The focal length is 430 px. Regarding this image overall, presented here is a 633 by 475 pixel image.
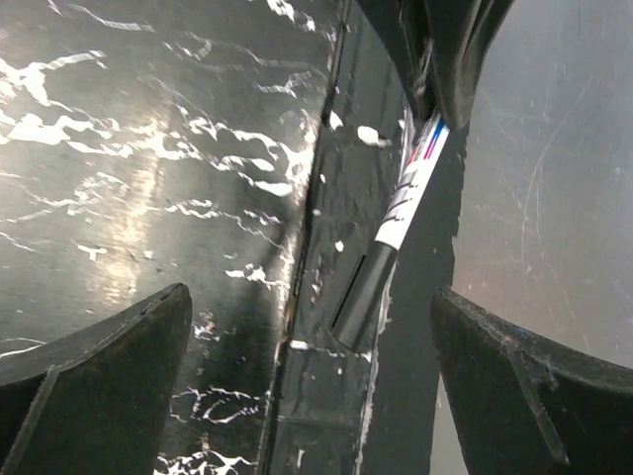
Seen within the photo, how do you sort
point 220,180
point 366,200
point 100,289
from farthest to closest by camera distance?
point 366,200 → point 220,180 → point 100,289

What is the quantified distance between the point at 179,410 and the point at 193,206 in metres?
0.134

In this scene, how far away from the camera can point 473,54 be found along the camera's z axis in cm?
15.0

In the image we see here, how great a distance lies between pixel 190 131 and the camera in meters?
0.297

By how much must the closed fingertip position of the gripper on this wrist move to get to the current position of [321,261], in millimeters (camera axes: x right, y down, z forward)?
(7, -1, 163)

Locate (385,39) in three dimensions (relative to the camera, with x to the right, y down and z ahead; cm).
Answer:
(2.2, -6.4, 13.8)

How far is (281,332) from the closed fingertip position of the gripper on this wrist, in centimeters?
15.6

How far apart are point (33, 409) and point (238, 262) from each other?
0.230m

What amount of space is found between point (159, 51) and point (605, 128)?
0.393 m

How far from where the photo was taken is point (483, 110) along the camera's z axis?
36.2 centimetres

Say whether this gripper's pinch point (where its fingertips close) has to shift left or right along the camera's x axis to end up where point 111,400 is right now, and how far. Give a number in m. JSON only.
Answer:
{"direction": "left", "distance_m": 0.041}

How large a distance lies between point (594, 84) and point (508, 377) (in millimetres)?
419

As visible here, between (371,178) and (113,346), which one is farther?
(371,178)

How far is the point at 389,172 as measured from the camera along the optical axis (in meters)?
0.334

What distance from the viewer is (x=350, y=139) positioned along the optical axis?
1.084 feet

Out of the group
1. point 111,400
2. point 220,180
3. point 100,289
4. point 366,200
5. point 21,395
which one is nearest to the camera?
point 21,395

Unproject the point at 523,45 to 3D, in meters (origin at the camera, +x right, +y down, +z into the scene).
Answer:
(0.186, -0.173, 0.382)

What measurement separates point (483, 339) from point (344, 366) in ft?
0.710

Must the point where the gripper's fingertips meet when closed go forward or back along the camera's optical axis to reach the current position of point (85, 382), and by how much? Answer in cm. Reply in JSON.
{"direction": "back", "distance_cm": 6.9}

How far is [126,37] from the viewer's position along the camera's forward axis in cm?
29.4

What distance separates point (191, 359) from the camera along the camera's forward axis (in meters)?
0.279

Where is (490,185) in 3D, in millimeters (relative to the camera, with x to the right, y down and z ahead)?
(144, -43, 355)

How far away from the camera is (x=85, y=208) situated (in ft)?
0.898

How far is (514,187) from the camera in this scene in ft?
1.185

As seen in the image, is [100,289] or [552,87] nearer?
[100,289]

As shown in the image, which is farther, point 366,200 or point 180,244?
point 366,200

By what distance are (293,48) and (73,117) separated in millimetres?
162
